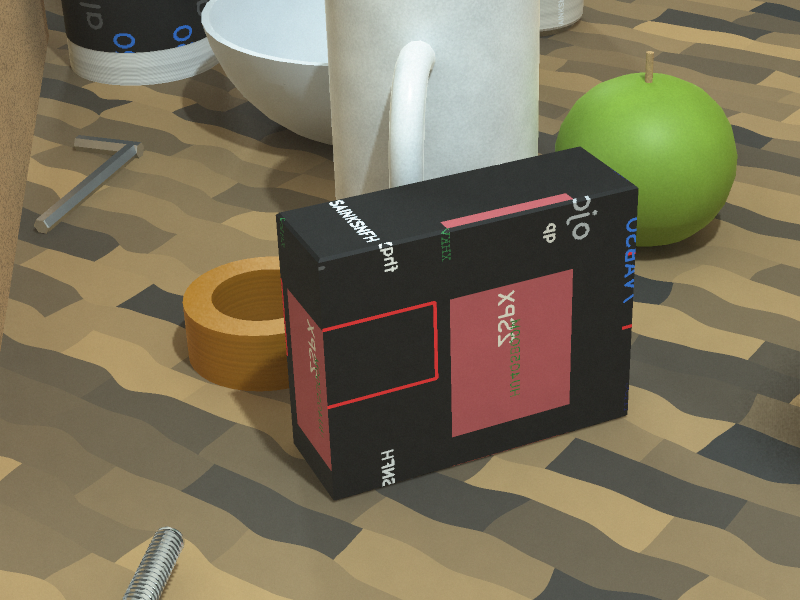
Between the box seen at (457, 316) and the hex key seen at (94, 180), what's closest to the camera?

box

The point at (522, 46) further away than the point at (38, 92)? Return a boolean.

False

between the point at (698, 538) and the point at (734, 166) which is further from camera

point at (734, 166)

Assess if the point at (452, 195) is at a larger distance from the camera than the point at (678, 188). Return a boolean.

False

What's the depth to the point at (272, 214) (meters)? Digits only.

0.559

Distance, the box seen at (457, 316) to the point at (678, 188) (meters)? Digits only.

0.130

